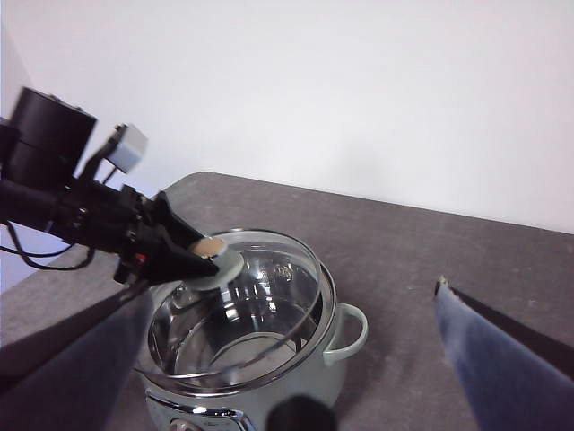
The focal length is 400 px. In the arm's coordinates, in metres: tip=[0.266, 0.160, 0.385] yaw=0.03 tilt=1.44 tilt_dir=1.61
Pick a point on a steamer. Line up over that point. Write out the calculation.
Steamer: at (336, 360)
Going straight down, the gripper lands: below the picture
Gap right in the picture ≈ 0.025 m
Gap up in the picture ≈ 0.189 m
Picture right, in the arm's axes = (cos(yaw), sin(yaw)) = (cos(0.03), sin(0.03)) = (1.000, 0.030)
Picture up, in the arm's axes = (-sin(yaw), cos(yaw)) = (-0.030, 1.000)
Move = gap right * picture right + gap up * picture up = 0.025 * (1.000, 0.030) + 0.189 * (-0.030, 1.000) = (0.019, 0.190) m
New position = tip + move = (0.266, 0.160) + (0.019, 0.190) = (0.285, 0.350) m
Distance to move = sqrt(0.019^2 + 0.190^2) = 0.191 m
Lined up before moving (within 0.02 m)? 0.191 >= 0.02, so no
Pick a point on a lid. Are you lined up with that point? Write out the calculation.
Lid: at (270, 297)
Going straight down, the gripper lands: below the picture
Gap right in the picture ≈ -0.054 m
Gap up in the picture ≈ 0.326 m
Picture right, in the arm's axes = (cos(yaw), sin(yaw)) = (cos(0.03), sin(0.03)) = (1.000, 0.030)
Picture up, in the arm's axes = (-sin(yaw), cos(yaw)) = (-0.030, 1.000)
Move = gap right * picture right + gap up * picture up = -0.054 * (1.000, 0.030) + 0.326 * (-0.030, 1.000) = (-0.064, 0.324) m
New position = tip + move = (0.266, 0.160) + (-0.064, 0.324) = (0.202, 0.484) m
Distance to move = sqrt((-0.064)^2 + 0.324^2) = 0.330 m
Lined up (within 0.02 m)? 0.330 >= 0.02, so no
